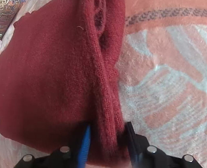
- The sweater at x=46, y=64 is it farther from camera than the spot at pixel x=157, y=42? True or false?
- true
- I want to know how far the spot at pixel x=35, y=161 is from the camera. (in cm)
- Maybe 6.3 centimetres.
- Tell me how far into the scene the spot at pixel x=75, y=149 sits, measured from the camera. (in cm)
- The depth is 7.5 centimetres.
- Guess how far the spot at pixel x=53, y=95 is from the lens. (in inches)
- I'd say 5.4 inches.
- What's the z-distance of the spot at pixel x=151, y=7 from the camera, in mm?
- Maybe 121 millimetres.
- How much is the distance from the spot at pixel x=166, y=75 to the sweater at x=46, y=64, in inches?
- Just about 5.4 inches.
